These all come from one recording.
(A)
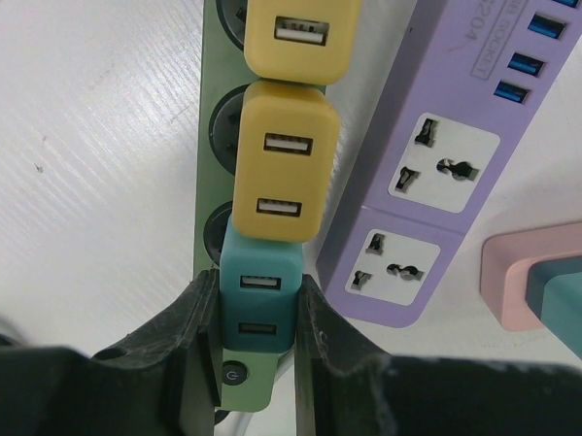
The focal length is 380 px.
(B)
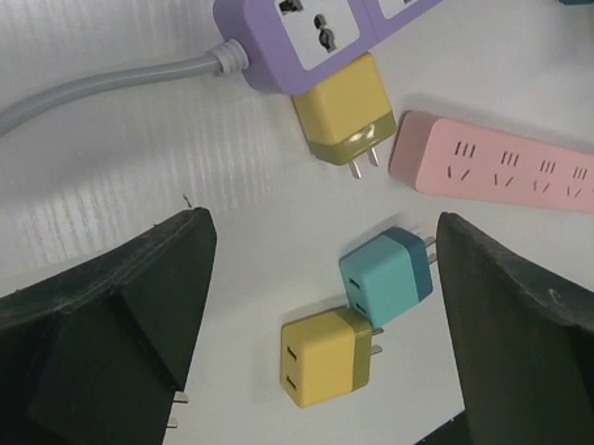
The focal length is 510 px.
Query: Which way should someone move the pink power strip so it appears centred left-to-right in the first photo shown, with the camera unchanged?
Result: left
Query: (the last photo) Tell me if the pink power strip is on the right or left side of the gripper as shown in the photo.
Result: right
